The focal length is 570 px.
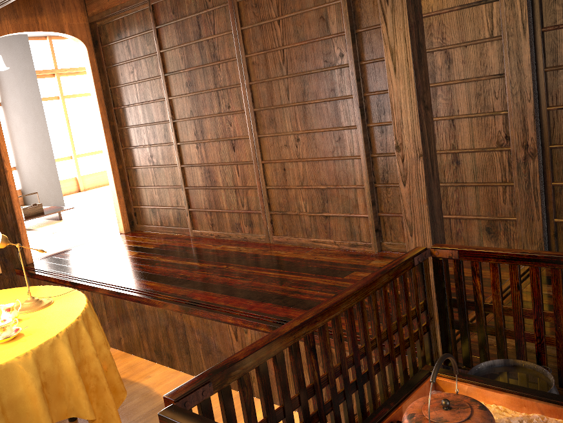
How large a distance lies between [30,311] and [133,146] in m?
2.84

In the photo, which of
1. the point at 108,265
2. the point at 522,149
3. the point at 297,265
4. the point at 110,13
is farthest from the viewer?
the point at 110,13

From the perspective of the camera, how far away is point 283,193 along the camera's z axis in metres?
4.17

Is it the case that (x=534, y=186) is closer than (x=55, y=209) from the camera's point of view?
Yes

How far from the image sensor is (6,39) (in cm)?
812

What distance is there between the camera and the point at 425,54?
203cm

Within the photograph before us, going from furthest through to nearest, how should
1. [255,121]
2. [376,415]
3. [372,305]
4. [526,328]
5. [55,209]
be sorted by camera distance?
1. [55,209]
2. [255,121]
3. [526,328]
4. [372,305]
5. [376,415]

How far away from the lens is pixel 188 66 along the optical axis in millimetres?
4520

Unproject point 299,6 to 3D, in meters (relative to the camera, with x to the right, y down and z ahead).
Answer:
(0.11, -1.32, 3.67)

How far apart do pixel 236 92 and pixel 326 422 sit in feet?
10.0

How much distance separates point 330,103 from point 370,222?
812mm

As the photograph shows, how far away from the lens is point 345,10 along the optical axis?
3432mm

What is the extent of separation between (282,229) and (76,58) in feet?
38.8

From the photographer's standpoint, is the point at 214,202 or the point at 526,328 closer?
the point at 526,328

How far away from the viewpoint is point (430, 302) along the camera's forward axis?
200cm

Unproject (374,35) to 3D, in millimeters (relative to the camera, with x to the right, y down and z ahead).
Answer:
(559, -1054, 3413)

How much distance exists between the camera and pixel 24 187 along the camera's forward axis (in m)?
8.88

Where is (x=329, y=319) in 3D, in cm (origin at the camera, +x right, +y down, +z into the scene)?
(13, 29, 158)

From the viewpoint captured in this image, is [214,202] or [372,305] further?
[214,202]

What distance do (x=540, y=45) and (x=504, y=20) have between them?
225mm

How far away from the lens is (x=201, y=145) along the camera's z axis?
465cm

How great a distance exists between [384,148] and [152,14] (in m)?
2.33

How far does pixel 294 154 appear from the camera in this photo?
13.1 ft
